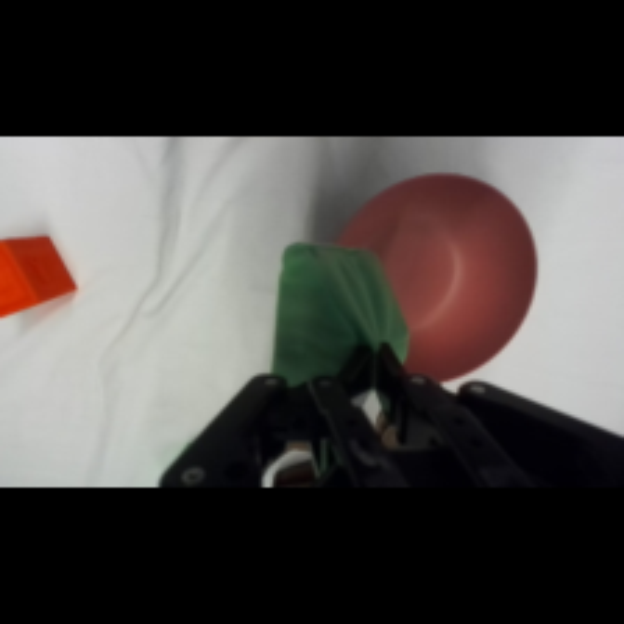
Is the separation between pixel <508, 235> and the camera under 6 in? no
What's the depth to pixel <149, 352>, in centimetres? 34.0 cm
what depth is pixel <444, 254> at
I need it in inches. 12.4 in
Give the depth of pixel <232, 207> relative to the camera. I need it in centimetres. 30.8 cm
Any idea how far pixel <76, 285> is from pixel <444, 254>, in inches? 13.7 in
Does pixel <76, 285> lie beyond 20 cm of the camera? yes
